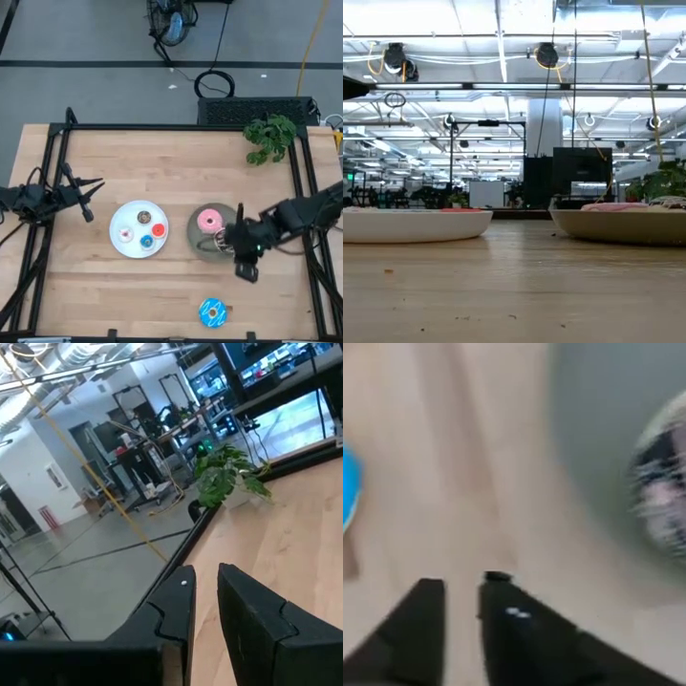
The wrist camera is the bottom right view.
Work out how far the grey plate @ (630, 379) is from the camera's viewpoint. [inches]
8.8 inches.
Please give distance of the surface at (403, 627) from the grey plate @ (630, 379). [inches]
7.3 inches.
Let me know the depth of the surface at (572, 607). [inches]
9.9 inches.
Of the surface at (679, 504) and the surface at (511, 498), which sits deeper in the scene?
The surface at (511, 498).
